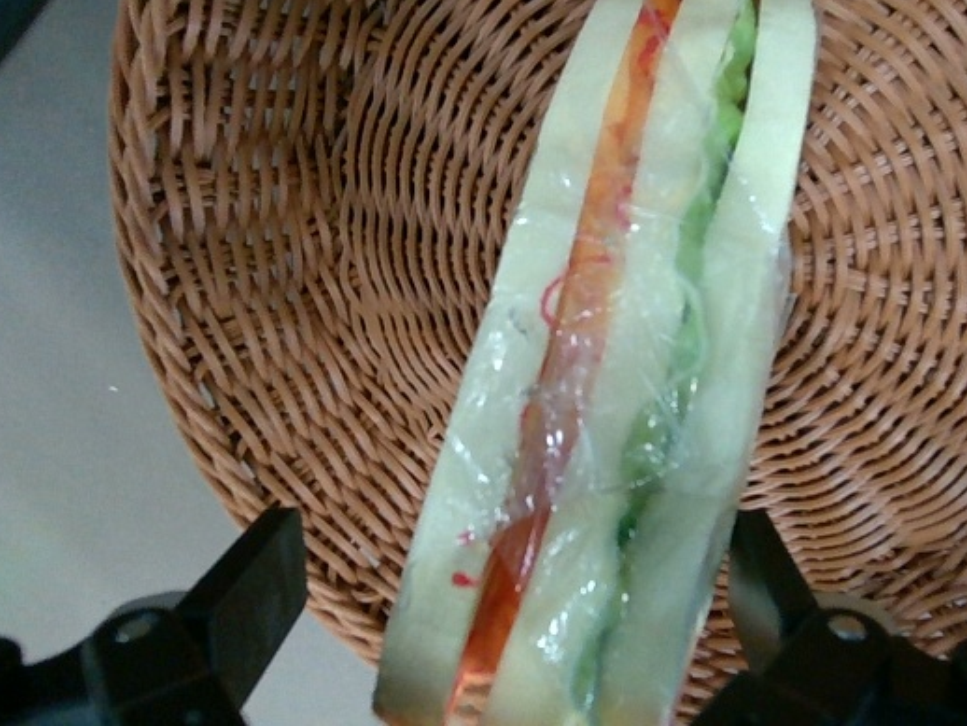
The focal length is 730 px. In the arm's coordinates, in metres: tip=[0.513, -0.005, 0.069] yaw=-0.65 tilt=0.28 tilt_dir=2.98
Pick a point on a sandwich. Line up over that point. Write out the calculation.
Sandwich: pixel (620, 390)
Spot straight below the gripper: (522, 519)
Error right in the picture ≈ 0.026 m
Error up in the picture ≈ 0.042 m
Picture right, in the arm's axes = (cos(yaw), sin(yaw)) = (cos(-0.65), sin(-0.65)) = (0.796, -0.605)
Picture up, in the arm's axes = (-sin(yaw), cos(yaw)) = (0.605, 0.796)
Move = error right * picture right + error up * picture up = 0.026 * (0.796, -0.605) + 0.042 * (0.605, 0.796) = (0.046, 0.018) m
New position = tip + move = (0.513, -0.005) + (0.046, 0.018) = (0.559, 0.013) m
Distance to move = sqrt(0.046^2 + 0.018^2) = 0.049 m
Lined up already (within 0.02 m)? 0.049 >= 0.02, so no
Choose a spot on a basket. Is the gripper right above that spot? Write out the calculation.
Basket: pixel (945, 202)
Spot straight below the gripper: (522, 519)
Error right in the picture ≈ 0.090 m
Error up in the picture ≈ 0.066 m
Picture right, in the arm's axes = (cos(yaw), sin(yaw)) = (cos(-0.65), sin(-0.65)) = (0.796, -0.605)
Picture up, in the arm's axes = (-sin(yaw), cos(yaw)) = (0.605, 0.796)
Move = error right * picture right + error up * picture up = 0.090 * (0.796, -0.605) + 0.066 * (0.605, 0.796) = (0.112, -0.002) m
New position = tip + move = (0.513, -0.005) + (0.112, -0.002) = (0.625, -0.007) m
Distance to move = sqrt(0.112^2 + (-0.002)^2) = 0.112 m
Lined up (within 0.02 m)? 0.112 >= 0.02, so no
